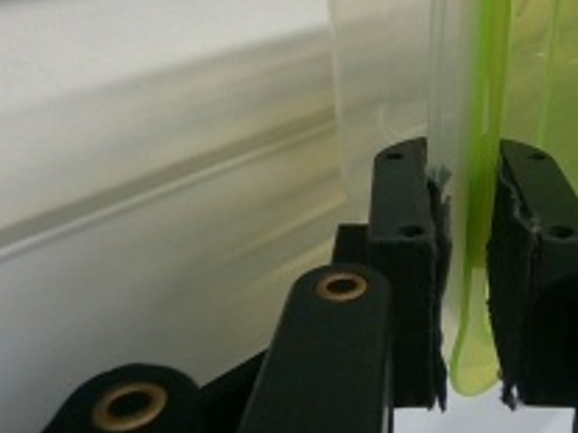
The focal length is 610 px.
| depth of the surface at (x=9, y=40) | 19cm |
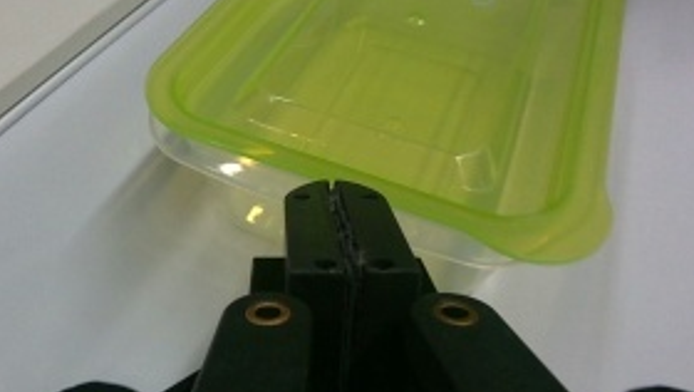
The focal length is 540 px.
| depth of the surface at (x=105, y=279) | 15cm |
